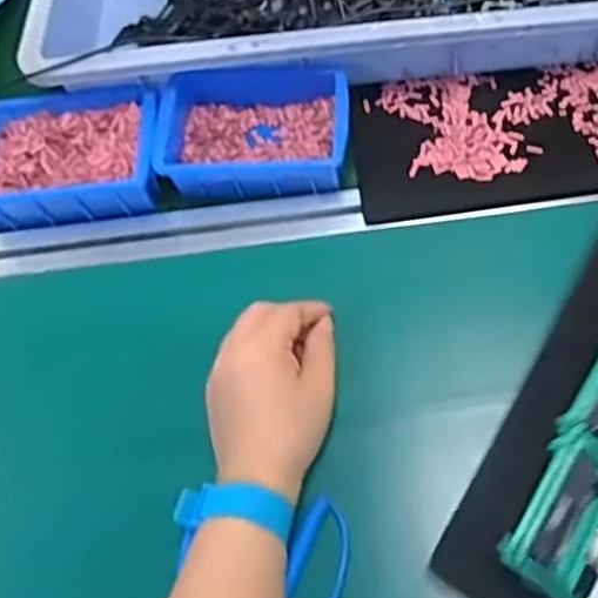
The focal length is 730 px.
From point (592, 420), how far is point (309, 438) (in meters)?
0.173

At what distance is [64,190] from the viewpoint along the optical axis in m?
0.604

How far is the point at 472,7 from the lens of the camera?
63.3 cm

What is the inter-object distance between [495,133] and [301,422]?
283 millimetres

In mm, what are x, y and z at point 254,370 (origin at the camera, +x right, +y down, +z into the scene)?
(-24, 41, 475)

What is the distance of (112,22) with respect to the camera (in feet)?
2.261

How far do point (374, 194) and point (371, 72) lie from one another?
0.377ft

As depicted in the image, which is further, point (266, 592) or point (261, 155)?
point (261, 155)

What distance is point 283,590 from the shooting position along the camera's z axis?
0.456 metres

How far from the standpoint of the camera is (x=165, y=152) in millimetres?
584

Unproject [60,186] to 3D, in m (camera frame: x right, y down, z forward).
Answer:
(-0.181, -0.093, 0.607)

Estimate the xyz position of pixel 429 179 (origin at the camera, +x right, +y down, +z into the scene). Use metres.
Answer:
(0.106, -0.097, 0.575)

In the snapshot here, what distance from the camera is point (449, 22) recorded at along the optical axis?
543 mm

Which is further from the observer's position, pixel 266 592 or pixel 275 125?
pixel 275 125

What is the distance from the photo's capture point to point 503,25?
1.742 ft

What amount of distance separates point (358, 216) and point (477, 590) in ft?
0.904

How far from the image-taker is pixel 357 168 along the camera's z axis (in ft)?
1.945

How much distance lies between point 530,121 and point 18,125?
16.53 inches

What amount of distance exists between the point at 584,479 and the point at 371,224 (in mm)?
255

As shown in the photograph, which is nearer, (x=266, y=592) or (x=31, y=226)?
(x=266, y=592)

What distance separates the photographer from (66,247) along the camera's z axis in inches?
25.16
